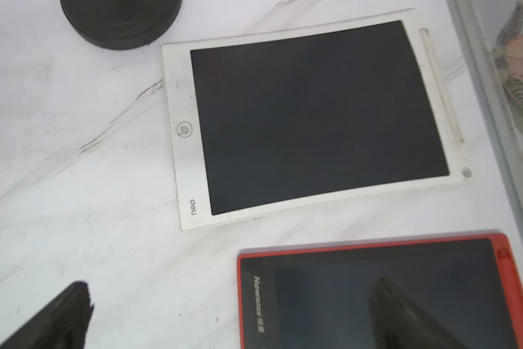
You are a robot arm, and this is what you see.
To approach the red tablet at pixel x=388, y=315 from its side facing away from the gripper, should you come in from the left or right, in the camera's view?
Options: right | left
right
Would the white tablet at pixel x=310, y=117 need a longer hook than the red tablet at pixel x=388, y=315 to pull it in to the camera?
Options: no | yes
yes
